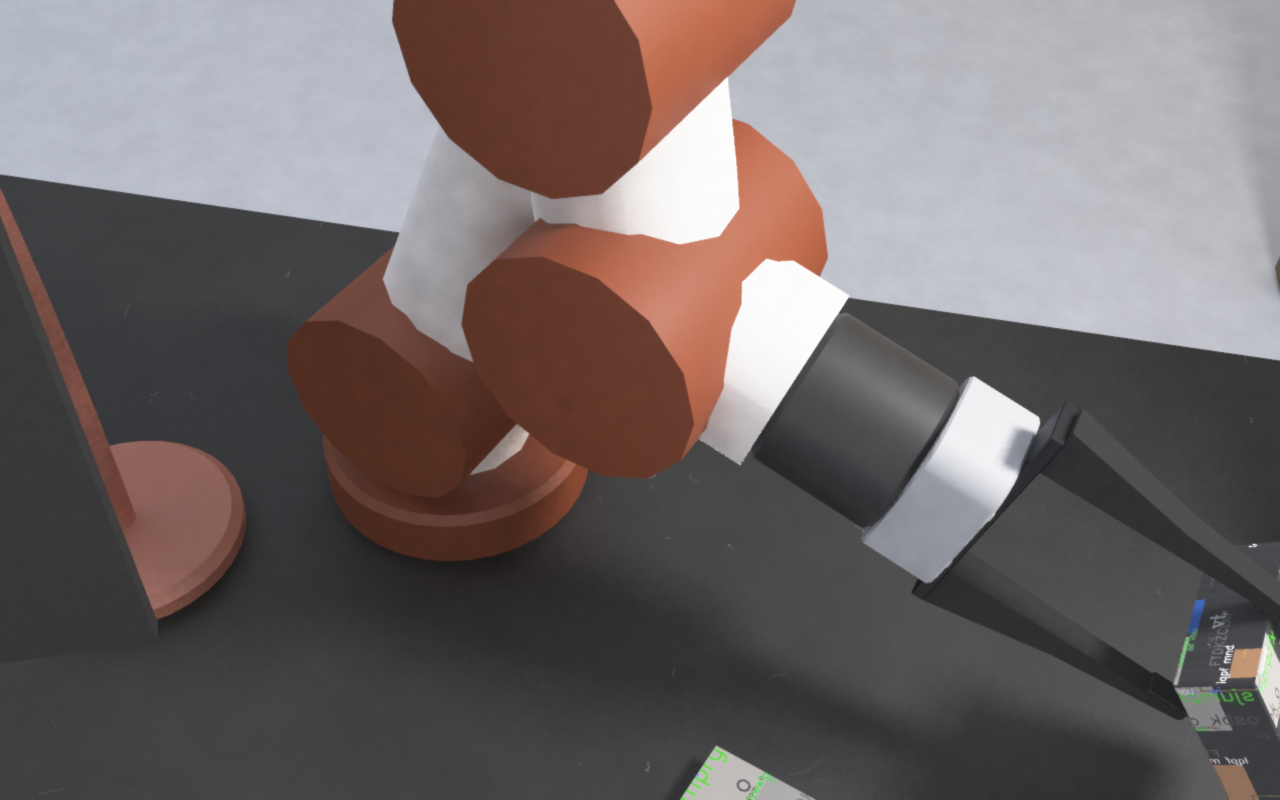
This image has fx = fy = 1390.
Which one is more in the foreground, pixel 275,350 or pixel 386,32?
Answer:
Pixel 275,350.
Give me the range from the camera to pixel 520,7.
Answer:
45.7 centimetres.
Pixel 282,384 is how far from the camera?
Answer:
80.3 centimetres.
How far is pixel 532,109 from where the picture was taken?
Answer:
48.2 centimetres.
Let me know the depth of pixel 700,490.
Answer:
75.0 centimetres.
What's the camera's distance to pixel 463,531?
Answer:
69.3 centimetres.
